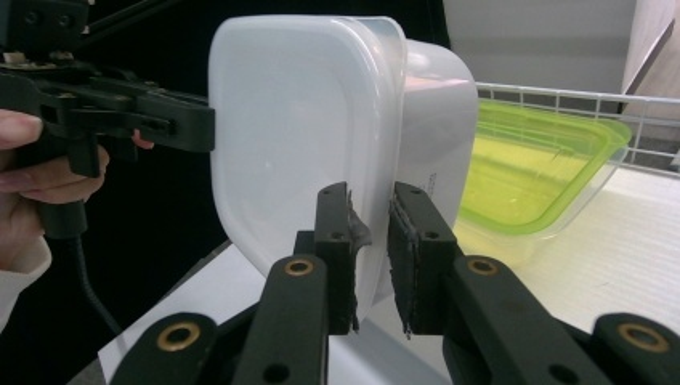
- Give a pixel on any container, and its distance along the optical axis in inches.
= (297, 121), 5.4 in
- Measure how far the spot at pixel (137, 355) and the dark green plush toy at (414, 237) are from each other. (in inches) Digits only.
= Not in frame
